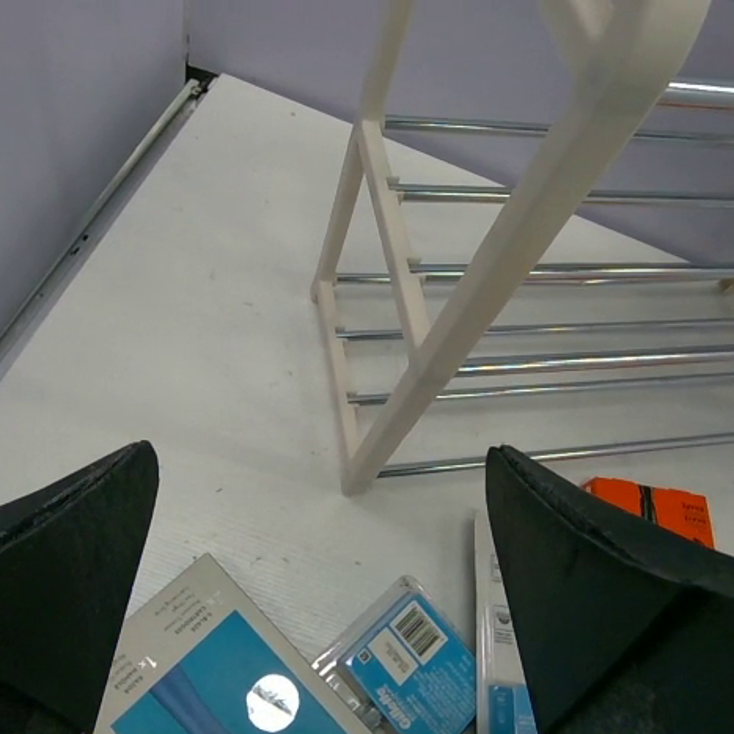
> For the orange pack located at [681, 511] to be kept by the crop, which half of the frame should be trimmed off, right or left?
Left.
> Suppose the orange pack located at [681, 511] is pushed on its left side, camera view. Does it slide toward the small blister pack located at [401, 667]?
No.
